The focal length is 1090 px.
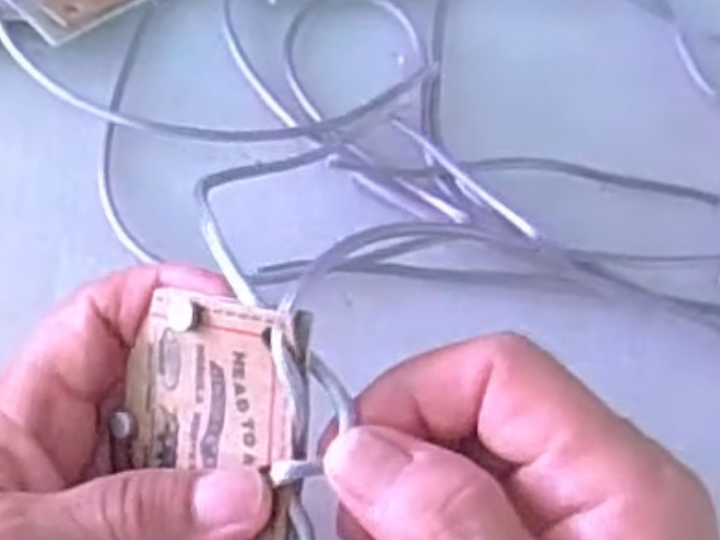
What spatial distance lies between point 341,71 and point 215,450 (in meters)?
0.184

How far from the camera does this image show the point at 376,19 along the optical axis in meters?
0.394

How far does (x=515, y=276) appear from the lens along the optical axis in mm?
345

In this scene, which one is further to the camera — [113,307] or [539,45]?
[539,45]

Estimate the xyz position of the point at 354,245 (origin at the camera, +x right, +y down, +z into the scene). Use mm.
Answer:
(-3, -7, 338)

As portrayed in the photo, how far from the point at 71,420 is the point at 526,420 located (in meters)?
0.101

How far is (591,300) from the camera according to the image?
0.348 m

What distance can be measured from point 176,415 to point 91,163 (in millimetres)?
134

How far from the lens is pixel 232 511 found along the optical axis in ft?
0.725

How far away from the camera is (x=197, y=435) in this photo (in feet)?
0.776

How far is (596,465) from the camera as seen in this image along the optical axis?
0.685 ft

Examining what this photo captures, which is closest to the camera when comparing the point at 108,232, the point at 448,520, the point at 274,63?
the point at 448,520

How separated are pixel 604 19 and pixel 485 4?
44 mm

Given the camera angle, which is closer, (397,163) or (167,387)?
(167,387)

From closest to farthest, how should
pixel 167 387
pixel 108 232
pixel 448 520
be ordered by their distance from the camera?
pixel 448 520, pixel 167 387, pixel 108 232

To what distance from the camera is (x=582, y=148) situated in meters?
0.380

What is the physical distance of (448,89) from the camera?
1.260ft

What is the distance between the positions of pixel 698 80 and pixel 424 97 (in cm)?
9.9

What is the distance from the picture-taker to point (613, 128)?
0.387m

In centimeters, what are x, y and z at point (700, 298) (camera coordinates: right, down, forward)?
(10.2, 0.9, 35.0)

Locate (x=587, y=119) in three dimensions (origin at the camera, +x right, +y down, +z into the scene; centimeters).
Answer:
(7.6, -5.1, 38.9)

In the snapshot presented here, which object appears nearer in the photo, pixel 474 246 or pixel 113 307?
pixel 113 307

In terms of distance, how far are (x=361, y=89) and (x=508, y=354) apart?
17.6cm
